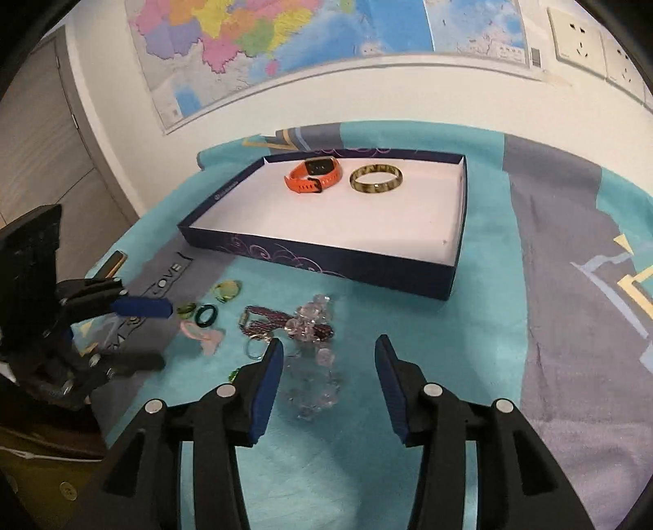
1. Could you estimate how much farther point 191,115 is from the camera than point 229,372? Measure in meters. A rough figure will do.
About 0.33 meters
2. I want to know how far point 382,365 is from the camera. Measure in meters. A rough figure will do.
About 0.10 meters
3. Compare point 299,353 with point 480,343: which one is closer to the camera?
Point 480,343
4. Which of these two is further from the camera: point 412,461, point 254,183?
Point 254,183
5. What's the 3D distance point 254,183 to point 191,115? Measure in meters. A rough figure will do.
About 0.41 meters
